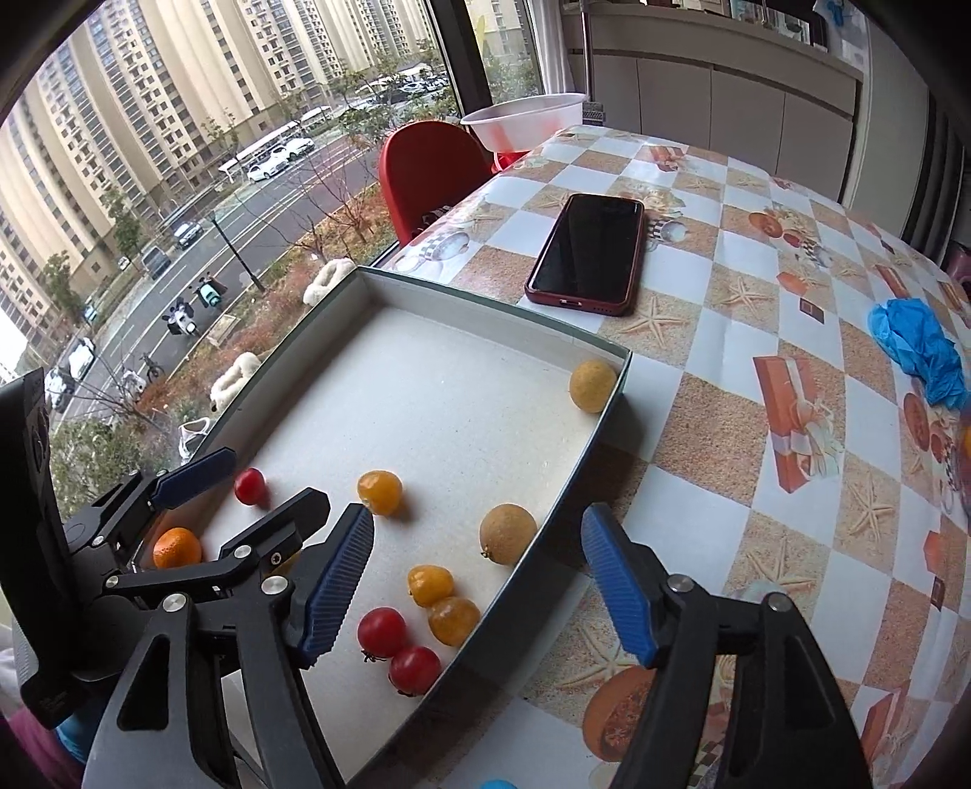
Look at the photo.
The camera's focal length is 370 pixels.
to bring the dark phone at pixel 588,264 to the tan round fruit at pixel 507,530, closer to camera or farther from camera?
Answer:
closer
In image coordinates, is the dark phone located right or left of the smaller orange fruit at pixel 176,549?
Answer:
right
For the red tomato at pixel 416,667 to end up at the dark phone, does it shift right or left?
Answer:
right
To put the tan round fruit at pixel 507,530 where the smaller orange fruit at pixel 176,549 is, should it go right or left in the photo?
Answer:
left
